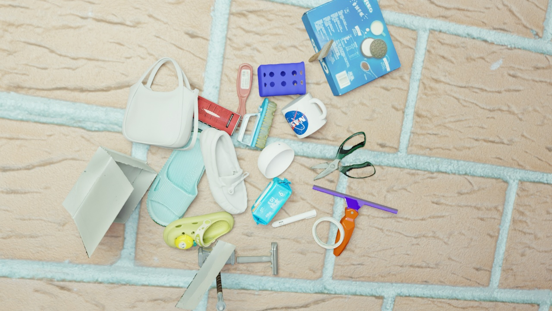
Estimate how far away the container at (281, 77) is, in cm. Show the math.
Opposite edges: (257, 79), (305, 79)
True size ≈ 12.6 cm
Apparent size = 305 - 257 = 48 px
Focal length ≈ 400 px
Depth = focal length · true size / apparent size = 400 · 12.6 / 48 = 105.0 cm
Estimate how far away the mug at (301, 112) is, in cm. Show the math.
Opposite edges: (289, 125), (323, 104)
True size ≈ 10.7 cm
Apparent size = √((323 - 289)² + (125 - 104)²) = 40 px
Depth = focal length · true size / apparent size = 400 · 10.7 / 40 = 107.0 cm
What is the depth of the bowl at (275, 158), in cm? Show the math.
Opposite edges: (288, 145), (261, 173)
True size ≈ 10.4 cm
Apparent size = √((288 - 261)² + (173 - 145)²) = 39 px
Depth = focal length · true size / apparent size = 400 · 10.4 / 39 = 106.7 cm
